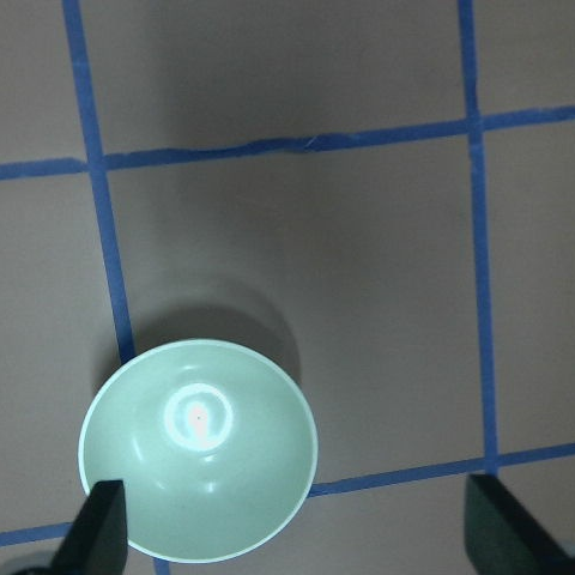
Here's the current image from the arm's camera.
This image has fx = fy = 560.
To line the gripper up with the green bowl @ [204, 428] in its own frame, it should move 4.3 cm left and 5.4 cm down.
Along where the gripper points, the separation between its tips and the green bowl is 19.2 cm.
